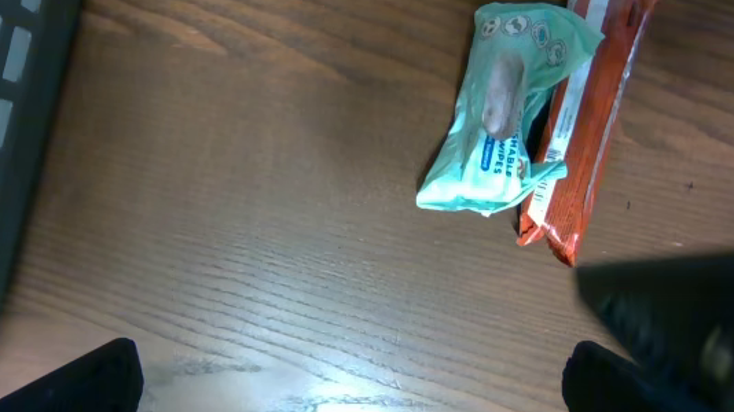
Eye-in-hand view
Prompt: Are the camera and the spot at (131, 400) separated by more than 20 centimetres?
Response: no

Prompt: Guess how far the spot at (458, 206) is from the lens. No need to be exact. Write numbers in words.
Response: twenty-five centimetres

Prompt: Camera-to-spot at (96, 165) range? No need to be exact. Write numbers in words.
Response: twenty-six centimetres

